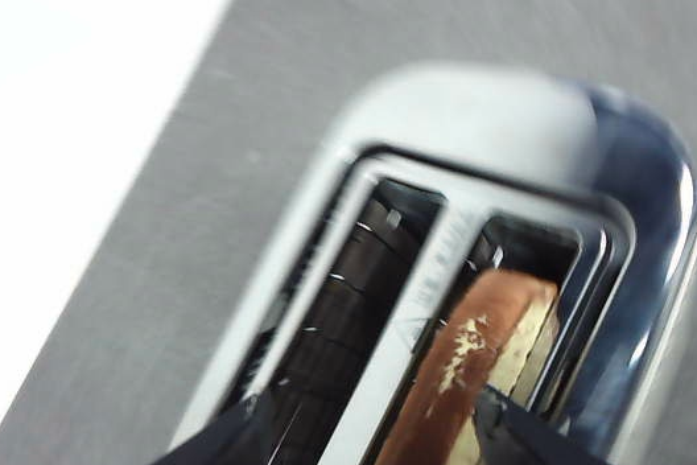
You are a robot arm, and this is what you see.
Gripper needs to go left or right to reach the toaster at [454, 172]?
Right, I think.
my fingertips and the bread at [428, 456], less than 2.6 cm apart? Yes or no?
No
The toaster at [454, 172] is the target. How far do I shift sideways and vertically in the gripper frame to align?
Move the gripper 3.2 cm right and 3.0 cm up.
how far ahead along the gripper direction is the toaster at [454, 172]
Estimated 12.7 cm.
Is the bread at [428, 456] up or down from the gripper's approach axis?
In the tool frame, the vertical direction toward the bread at [428, 456] is down.
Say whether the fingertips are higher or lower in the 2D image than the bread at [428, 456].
The fingertips are higher in the 2D image.
